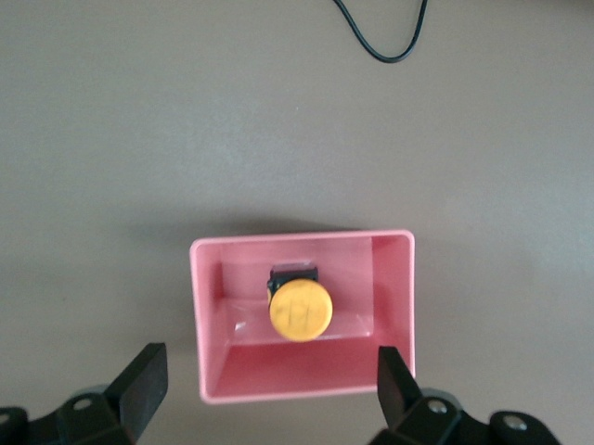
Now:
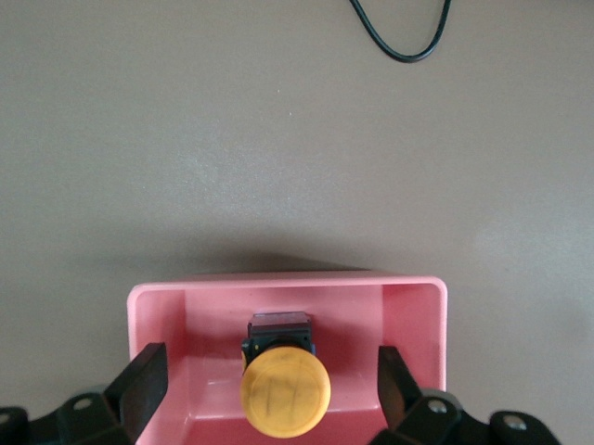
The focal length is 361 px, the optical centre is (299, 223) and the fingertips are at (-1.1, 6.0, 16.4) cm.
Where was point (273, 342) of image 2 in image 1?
[291, 279]
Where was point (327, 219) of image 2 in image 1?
[328, 191]
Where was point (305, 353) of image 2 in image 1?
[314, 283]
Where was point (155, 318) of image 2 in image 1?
[206, 266]
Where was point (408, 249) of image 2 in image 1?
[392, 213]
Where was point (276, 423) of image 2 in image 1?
[295, 330]
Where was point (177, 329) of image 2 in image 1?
[218, 276]
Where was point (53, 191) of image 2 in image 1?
[115, 174]
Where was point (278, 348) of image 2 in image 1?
[295, 280]
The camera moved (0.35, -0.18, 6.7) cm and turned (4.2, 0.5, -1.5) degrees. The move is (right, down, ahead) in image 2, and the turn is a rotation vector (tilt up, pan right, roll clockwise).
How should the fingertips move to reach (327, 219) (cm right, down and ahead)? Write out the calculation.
Same point in image 1: (328, 191)
Lens distortion: small
Without the rotation = (328, 191) rotated by (-4.2, -0.5, 1.5) degrees = (325, 218)
Disparity in x = 325 − 327 = -2 px, too small to triangulate
Depth ≈ 23.3 cm
Right of the camera = (x − centre x) × depth ÷ focal length = (327 − 299) × 23.3 ÷ 361 = 1.8 cm
Down from the camera = (y − centre y) × depth ÷ focal length = (219 − 223) × 23.3 ÷ 361 = -0.3 cm
From the fingertips = (right, down, depth) − fingertips = (1.8, -0.3, 23.3) − (-1.1, 6.0, 16.4) = (2.9, -6.3, 6.9) cm
Is that point where the fingertips would close? no
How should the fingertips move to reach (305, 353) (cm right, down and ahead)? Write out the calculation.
Same point in image 1: (314, 283)
Lens distortion: small
Without the rotation = (314, 283) rotated by (-4.2, -0.5, 1.5) degrees = (309, 311)
Disparity in y = 311 − 353 = -42 px
Pixels from centre = 311 − 223 = 88 px
Depth = (focal length × move down − pixels from centre × move ahead) ÷ disparity = (361 × (-0.18) − 88 × 6.7) ÷ (-42) = (-64.98 − 589.6) ÷ (-42) = -654.58 ÷ (-42) = 15.6 cm
Right of the camera = (x − centre x) × depth ÷ focal length = (305 − 299) × 15.6 ÷ 361 = 0.3 cm
Down from the camera = (y − centre y) × depth ÷ focal length = (353 − 223) × 15.6 ÷ 361 = 5.6 cm
From the fingertips = (right, down, depth) − fingertips = (0.3, 5.6, 15.6) − (-1.1, 6.0, 16.4) = (1.4, -0.4, -0.8) cm
Is that point where the fingertips would close? yes
